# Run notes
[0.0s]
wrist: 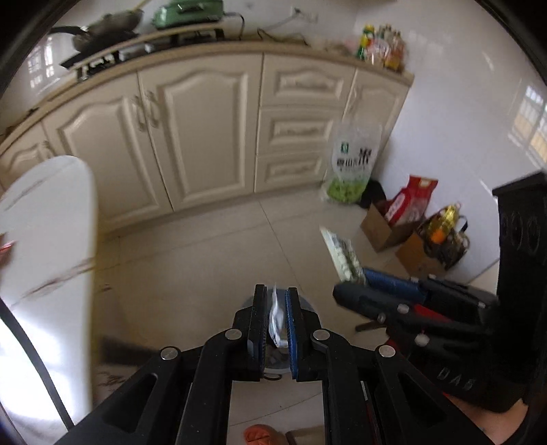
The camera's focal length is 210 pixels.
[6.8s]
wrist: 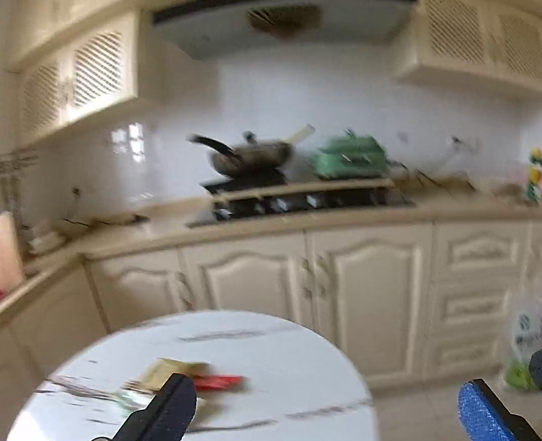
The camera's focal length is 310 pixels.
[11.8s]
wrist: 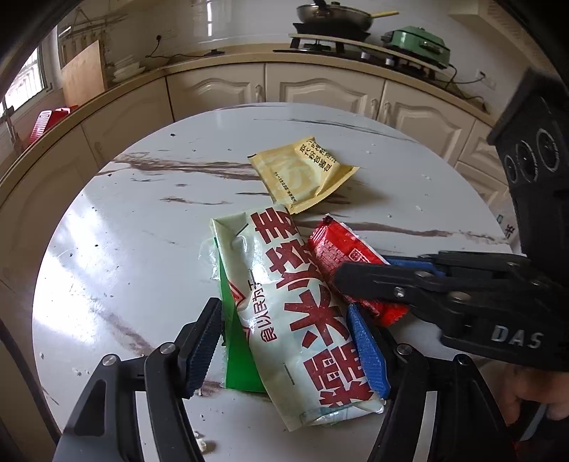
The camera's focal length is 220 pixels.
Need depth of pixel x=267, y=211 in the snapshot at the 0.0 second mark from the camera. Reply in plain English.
Seen from the camera, pixel x=267, y=211 in the snapshot at the 0.0 second mark lies at a depth of 104.2 centimeters.

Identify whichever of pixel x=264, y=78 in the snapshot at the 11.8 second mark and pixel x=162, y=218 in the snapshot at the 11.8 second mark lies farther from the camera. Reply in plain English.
Comparing pixel x=162, y=218 in the snapshot at the 11.8 second mark and pixel x=264, y=78 in the snapshot at the 11.8 second mark, the more distant object is pixel x=264, y=78 in the snapshot at the 11.8 second mark.

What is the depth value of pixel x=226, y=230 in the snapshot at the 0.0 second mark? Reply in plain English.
The estimated depth of pixel x=226, y=230 in the snapshot at the 0.0 second mark from the camera is 94.5 centimeters.

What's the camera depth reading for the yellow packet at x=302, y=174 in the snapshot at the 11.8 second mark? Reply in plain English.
The distance from the camera to the yellow packet at x=302, y=174 in the snapshot at the 11.8 second mark is 18.0 centimeters.

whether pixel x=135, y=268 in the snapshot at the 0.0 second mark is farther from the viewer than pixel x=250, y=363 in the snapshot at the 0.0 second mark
yes

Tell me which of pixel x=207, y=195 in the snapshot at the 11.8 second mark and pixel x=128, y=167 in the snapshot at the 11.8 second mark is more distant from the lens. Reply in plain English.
Between pixel x=207, y=195 in the snapshot at the 11.8 second mark and pixel x=128, y=167 in the snapshot at the 11.8 second mark, the object deeper in the scene is pixel x=128, y=167 in the snapshot at the 11.8 second mark.

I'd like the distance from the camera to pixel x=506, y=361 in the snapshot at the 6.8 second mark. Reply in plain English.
The distance between the lens and pixel x=506, y=361 in the snapshot at the 6.8 second mark is 94.9 centimeters.

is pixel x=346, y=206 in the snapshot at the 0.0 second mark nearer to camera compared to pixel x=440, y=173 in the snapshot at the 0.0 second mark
no

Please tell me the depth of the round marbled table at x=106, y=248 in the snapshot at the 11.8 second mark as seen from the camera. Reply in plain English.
The camera sees the round marbled table at x=106, y=248 in the snapshot at the 11.8 second mark at a depth of 14.4 centimeters.

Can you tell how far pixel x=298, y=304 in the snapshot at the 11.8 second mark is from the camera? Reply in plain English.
Pixel x=298, y=304 in the snapshot at the 11.8 second mark has a depth from the camera of 11.2 centimeters.

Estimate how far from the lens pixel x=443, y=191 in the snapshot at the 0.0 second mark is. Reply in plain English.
Looking through the camera, pixel x=443, y=191 in the snapshot at the 0.0 second mark is about 76.5 centimeters away.

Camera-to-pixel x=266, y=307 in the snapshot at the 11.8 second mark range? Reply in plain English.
Pixel x=266, y=307 in the snapshot at the 11.8 second mark has a depth from the camera of 11.3 centimeters.

